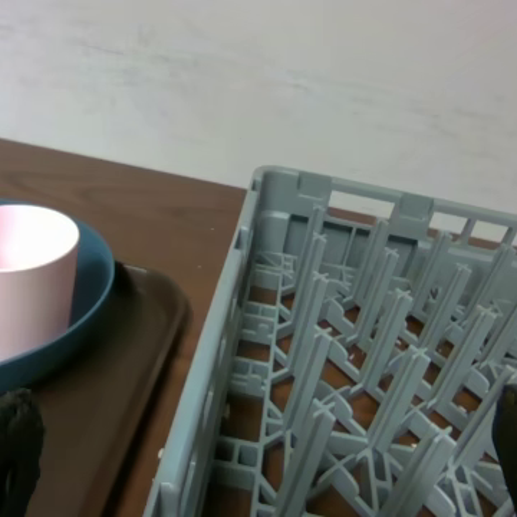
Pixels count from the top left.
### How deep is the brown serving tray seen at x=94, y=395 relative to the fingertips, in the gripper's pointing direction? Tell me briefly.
About 157 millimeters.

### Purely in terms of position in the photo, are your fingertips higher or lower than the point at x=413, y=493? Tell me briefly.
In the photo, the fingertips appear higher than the point at x=413, y=493.

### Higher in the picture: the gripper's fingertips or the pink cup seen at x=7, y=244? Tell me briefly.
The pink cup seen at x=7, y=244 is higher in the picture.

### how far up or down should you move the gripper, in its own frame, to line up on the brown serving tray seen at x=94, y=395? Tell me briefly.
Move 130 millimeters down.

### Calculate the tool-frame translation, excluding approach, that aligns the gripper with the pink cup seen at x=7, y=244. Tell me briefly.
Move 166 millimeters to the left and 49 millimeters down.

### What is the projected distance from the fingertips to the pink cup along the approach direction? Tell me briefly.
Close to 208 millimeters.

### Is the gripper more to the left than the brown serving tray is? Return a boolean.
False

